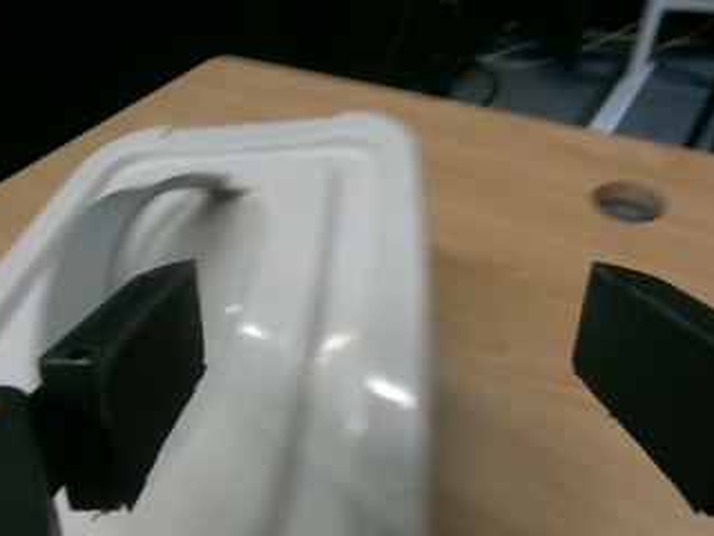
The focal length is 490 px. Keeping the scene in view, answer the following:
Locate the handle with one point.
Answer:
(112, 224)

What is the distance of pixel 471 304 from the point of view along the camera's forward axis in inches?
12.49

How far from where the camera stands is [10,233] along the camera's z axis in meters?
0.434

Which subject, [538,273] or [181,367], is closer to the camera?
[181,367]

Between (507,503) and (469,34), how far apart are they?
1974mm

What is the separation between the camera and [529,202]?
0.380 m

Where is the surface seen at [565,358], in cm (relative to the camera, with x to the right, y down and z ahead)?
(12.0, 5.2, 28.4)

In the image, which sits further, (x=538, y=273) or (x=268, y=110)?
(x=268, y=110)

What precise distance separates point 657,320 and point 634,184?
1.164 feet

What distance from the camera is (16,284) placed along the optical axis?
0.203 meters

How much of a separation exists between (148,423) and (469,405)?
22.5cm

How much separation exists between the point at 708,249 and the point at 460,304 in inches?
6.66

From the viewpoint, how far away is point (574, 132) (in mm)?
437

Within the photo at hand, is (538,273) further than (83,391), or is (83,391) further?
(538,273)

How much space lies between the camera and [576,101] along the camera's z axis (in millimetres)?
1676

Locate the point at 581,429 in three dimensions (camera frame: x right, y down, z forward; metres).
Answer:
(0.116, 0.084, 0.254)

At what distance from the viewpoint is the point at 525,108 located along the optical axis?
1689 mm

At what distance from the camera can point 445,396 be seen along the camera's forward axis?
276 millimetres
